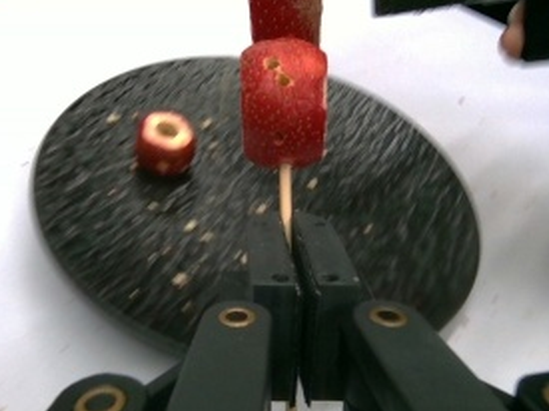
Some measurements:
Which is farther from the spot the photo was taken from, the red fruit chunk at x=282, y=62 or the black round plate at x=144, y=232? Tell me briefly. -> The black round plate, by depth.
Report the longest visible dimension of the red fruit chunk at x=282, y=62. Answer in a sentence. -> I'd guess 24 mm.
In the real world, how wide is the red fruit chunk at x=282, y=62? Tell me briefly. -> About 17 mm across.
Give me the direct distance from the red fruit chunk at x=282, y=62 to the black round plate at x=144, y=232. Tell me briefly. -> approx 119 mm
